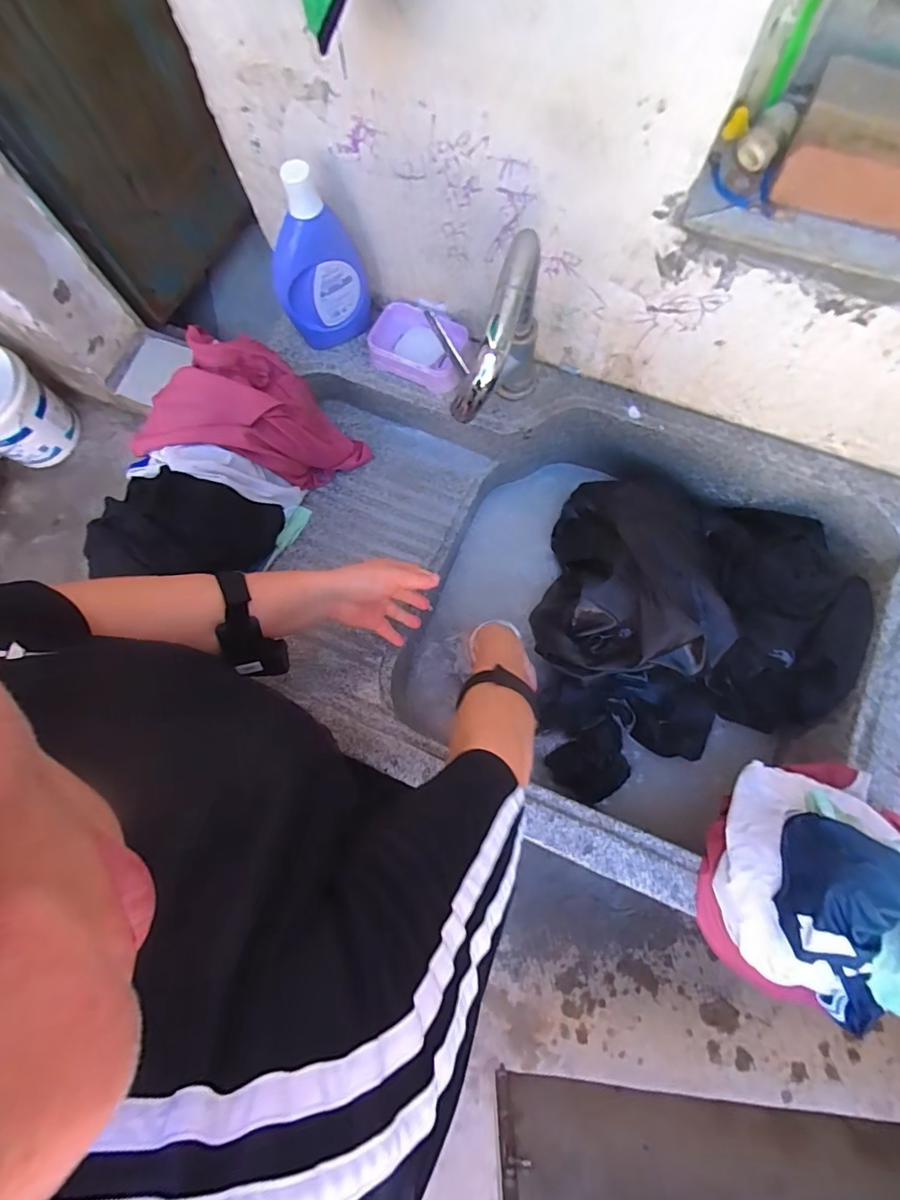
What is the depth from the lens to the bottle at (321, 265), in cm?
60.1
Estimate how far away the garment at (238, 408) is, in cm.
65.1
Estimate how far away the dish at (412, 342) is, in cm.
66.6
